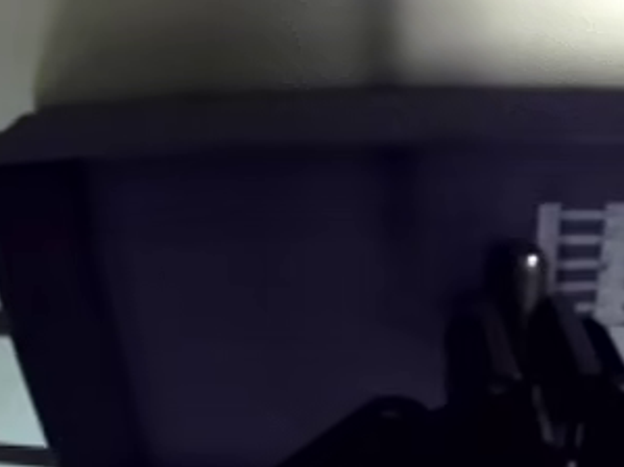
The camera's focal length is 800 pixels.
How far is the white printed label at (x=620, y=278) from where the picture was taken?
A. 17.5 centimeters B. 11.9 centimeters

A. 17.5 centimeters

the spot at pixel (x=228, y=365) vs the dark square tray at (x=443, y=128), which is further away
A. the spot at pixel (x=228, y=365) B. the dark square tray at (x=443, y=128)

A. the spot at pixel (x=228, y=365)

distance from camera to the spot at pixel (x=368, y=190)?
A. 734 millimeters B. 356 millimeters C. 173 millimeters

C. 173 millimeters

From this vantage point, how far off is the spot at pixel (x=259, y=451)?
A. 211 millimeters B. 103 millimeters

A. 211 millimeters

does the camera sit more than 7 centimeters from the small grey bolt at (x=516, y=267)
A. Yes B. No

A. Yes

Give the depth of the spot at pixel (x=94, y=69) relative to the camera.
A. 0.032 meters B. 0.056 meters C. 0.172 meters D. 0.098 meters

C. 0.172 meters

